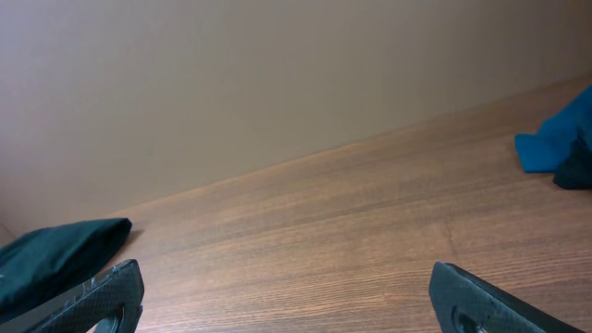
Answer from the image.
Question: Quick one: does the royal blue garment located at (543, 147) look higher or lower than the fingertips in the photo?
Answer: higher

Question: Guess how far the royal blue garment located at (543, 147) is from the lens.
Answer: 373 millimeters

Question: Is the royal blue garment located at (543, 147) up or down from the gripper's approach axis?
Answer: down

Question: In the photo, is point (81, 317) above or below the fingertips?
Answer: below

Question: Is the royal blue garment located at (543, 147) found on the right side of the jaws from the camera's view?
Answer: yes

